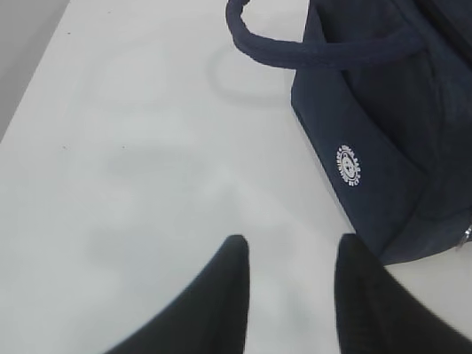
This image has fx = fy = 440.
**Which way, up or down in the wrist camera picture, should the jaws move so they point straight at the bag at x=430, y=87?**
Up, in the image.

**Would you need to slide right to line up with the bag at x=430, y=87? (Y/N)**
Y

**Tell me the along-axis distance from the gripper's tips to the round white logo.**
The round white logo: 0.227 meters.

**L/R offset to the round white logo from the tips?**
Roughly 0.049 meters right.

**How far away along the pointing direction is the bag at x=430, y=87 from the gripper fingertips?**
I'd say 0.154 meters.

